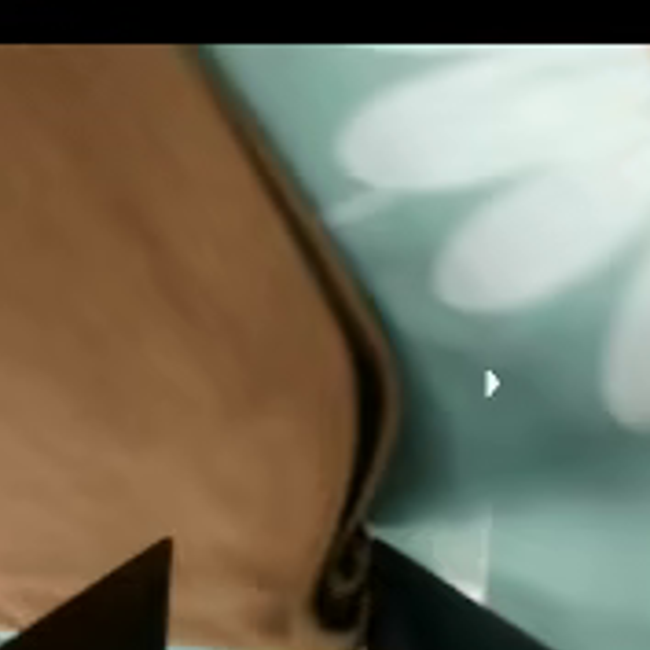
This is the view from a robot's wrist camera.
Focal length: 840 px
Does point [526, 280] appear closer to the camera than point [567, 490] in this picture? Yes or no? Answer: yes
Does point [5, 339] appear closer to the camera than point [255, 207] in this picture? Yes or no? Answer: no
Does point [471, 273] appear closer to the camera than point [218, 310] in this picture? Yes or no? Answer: yes
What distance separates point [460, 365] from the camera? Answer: Somewhere near 5.1 inches.
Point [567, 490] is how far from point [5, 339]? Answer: ~4.5 inches
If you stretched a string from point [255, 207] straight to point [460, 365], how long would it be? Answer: Estimated: 1.5 inches.
